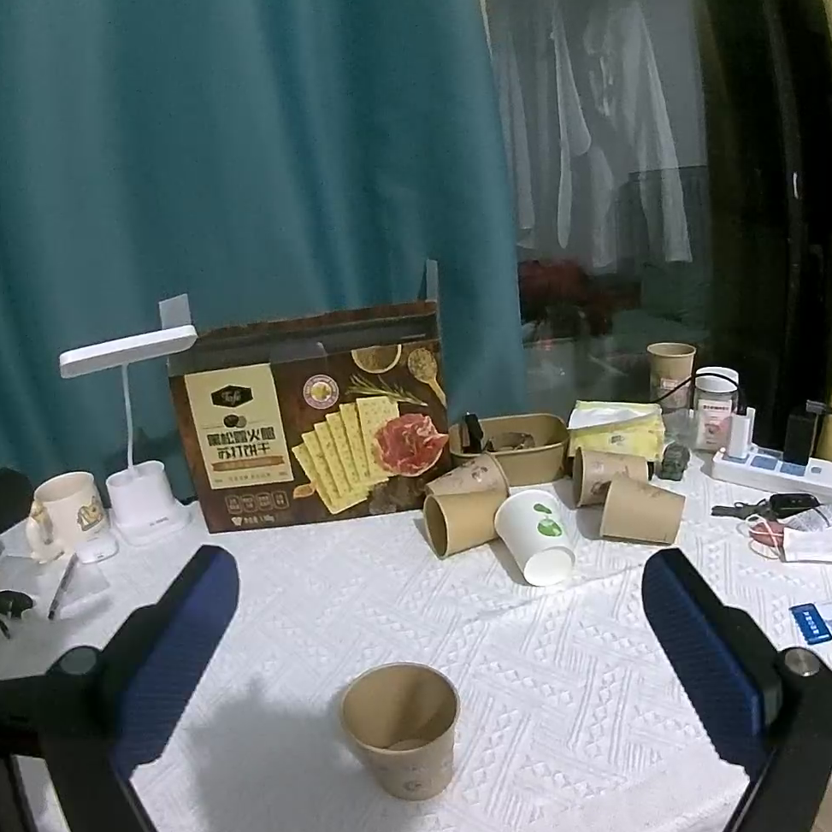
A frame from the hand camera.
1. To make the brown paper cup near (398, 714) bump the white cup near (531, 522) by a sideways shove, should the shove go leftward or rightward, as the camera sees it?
rightward
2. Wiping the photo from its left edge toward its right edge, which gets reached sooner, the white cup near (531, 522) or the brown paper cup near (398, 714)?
the brown paper cup
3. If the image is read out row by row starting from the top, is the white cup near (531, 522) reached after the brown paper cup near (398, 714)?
no
